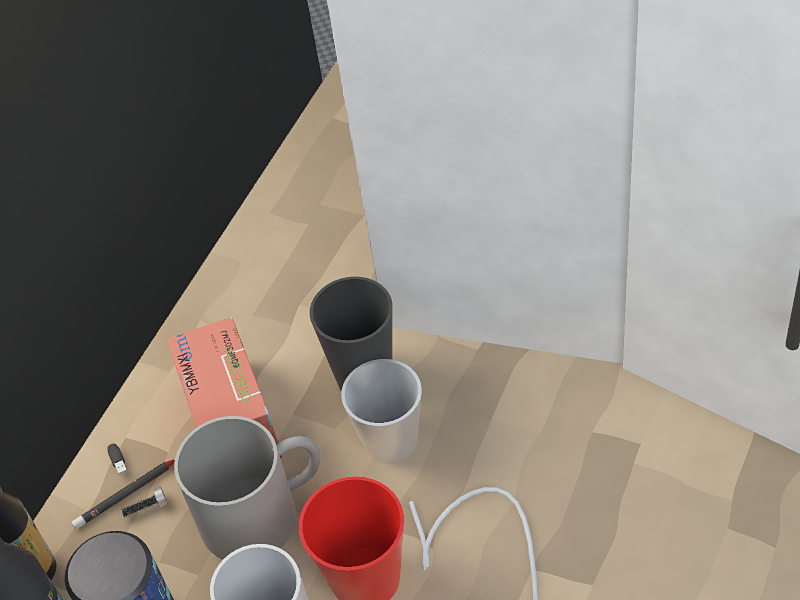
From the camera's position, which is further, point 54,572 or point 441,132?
point 54,572

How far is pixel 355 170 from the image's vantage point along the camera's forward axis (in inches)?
62.59

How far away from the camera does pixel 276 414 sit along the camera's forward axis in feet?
4.591

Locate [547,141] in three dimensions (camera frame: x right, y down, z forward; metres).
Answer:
(0.121, -0.130, 1.179)

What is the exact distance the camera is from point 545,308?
135.9 centimetres

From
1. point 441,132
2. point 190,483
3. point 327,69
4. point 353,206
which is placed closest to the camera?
point 441,132

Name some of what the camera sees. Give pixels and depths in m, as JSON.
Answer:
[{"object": "bolt", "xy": [147, 502], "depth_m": 1.337}, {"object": "pen", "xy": [122, 494], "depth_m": 1.351}]

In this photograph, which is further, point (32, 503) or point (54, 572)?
point (32, 503)

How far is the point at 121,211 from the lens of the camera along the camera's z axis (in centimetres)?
189.0

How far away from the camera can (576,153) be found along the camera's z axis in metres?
1.182

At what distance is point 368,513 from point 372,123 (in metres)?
0.339

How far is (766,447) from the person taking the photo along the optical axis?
1.323 meters

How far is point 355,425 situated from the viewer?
130.6 centimetres

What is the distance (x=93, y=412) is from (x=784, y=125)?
119.8cm

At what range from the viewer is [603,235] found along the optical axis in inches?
49.37

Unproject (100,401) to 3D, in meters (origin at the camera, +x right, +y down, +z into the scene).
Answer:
(-0.412, 0.140, 1.975)

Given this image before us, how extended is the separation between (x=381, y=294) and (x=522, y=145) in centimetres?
22.8

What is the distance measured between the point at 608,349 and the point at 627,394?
47 mm
